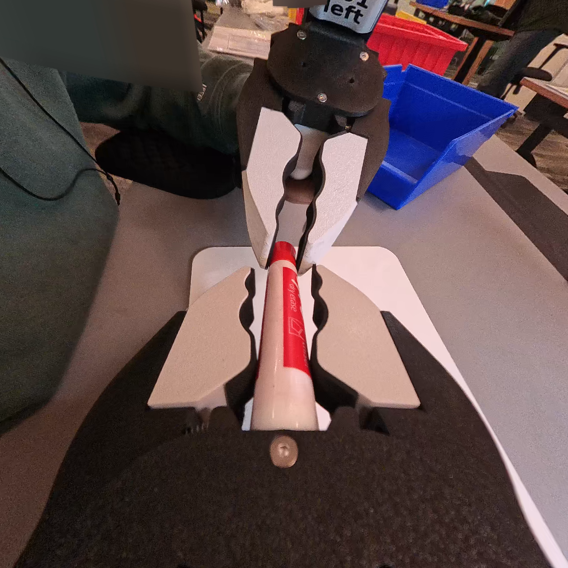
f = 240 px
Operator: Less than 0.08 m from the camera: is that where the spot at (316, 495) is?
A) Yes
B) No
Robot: A
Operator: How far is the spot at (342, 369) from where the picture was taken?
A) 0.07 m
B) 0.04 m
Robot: A
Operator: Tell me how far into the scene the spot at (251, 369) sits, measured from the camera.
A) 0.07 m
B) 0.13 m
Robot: A
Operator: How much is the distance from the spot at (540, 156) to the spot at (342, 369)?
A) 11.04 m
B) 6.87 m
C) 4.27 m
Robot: C
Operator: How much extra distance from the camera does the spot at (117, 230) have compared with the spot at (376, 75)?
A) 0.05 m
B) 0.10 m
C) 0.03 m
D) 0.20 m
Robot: B
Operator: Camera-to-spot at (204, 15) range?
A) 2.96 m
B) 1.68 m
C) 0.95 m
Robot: A
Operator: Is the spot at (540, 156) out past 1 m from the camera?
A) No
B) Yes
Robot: B
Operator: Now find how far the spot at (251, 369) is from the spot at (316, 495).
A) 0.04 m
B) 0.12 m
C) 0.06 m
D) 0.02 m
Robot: A
